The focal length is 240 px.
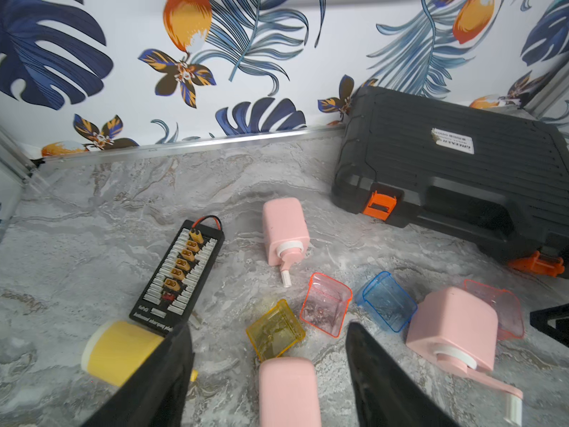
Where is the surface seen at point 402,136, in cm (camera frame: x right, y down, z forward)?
(20.0, -12.5, 41.7)

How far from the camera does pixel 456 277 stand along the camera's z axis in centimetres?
37.4

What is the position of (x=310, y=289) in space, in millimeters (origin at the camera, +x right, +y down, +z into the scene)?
(36, 100, 347)

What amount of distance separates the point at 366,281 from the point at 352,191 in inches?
4.95

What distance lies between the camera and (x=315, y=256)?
374 mm

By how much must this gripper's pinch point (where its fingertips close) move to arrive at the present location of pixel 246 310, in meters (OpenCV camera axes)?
(-0.046, 0.075, 0.228)

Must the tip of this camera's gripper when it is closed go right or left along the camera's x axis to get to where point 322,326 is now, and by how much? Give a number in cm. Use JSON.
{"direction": "right", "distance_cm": 5.5}

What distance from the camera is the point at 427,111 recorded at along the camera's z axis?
0.46m

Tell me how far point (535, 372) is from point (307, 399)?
303mm

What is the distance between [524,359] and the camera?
326 millimetres

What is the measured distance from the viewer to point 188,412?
266 millimetres

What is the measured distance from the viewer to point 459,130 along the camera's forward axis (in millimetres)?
437

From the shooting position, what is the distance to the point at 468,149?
409mm

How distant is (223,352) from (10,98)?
52.4cm

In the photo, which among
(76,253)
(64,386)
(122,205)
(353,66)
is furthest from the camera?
(353,66)

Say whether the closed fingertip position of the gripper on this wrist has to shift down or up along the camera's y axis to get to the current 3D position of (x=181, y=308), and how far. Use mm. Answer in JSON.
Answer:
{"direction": "down", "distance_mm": 67}

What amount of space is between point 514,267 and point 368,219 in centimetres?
21.3

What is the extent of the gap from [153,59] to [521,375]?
0.67m

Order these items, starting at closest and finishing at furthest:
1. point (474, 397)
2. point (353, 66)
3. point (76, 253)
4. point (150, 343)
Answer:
point (150, 343), point (474, 397), point (76, 253), point (353, 66)

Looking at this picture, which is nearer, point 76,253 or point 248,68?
point 76,253

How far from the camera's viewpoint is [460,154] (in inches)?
15.84

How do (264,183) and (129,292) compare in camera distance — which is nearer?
(129,292)

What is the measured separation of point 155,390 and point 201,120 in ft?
1.65

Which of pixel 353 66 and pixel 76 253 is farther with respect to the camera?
pixel 353 66

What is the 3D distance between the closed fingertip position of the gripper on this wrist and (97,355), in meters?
0.22

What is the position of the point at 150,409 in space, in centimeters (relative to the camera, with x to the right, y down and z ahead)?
(-3.5, 4.7, 6.2)

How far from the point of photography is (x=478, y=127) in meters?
0.45
